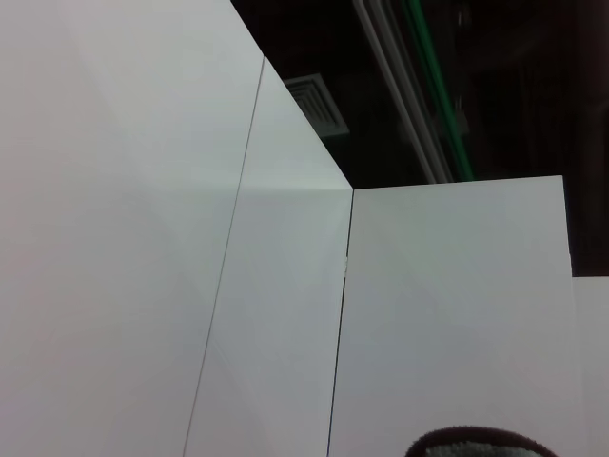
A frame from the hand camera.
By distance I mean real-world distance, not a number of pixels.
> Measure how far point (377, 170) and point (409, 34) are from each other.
roughly 93 cm
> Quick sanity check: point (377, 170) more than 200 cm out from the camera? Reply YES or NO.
YES
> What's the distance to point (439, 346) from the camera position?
That's 97 cm.
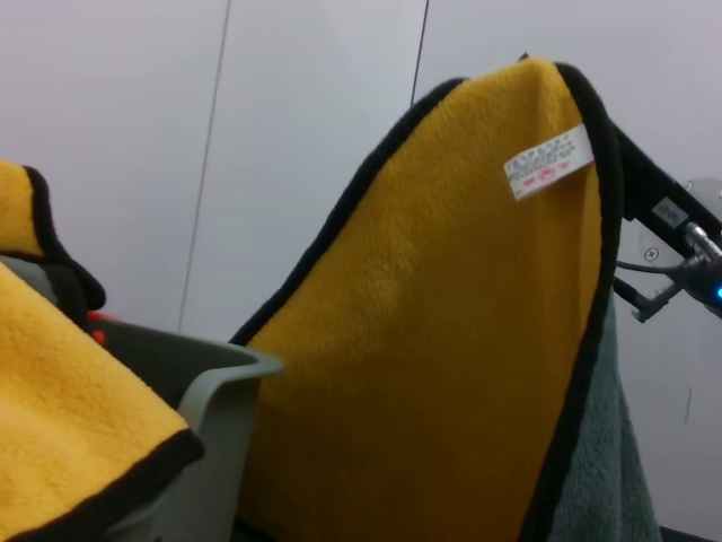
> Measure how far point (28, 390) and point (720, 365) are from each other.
roughly 78 cm
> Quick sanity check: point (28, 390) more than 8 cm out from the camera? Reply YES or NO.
YES
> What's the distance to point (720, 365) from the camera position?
That's 78 cm.
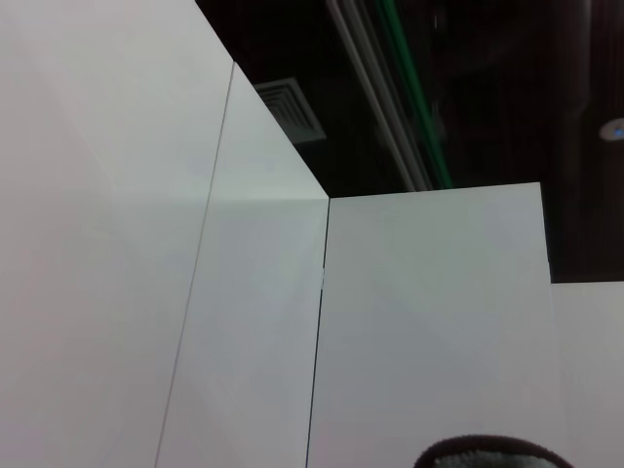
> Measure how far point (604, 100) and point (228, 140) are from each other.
roughly 264 cm
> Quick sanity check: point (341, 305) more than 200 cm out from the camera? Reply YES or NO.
NO
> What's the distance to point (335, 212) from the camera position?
That's 115 cm.
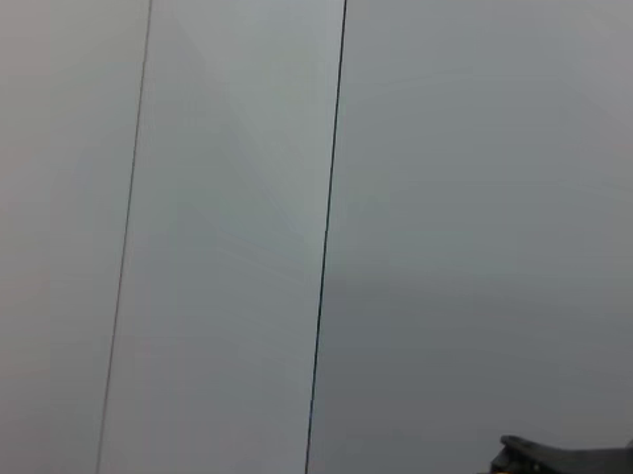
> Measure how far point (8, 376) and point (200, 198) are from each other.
roughly 25 cm
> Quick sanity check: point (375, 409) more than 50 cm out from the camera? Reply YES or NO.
YES
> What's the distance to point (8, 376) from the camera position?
That's 53 cm.
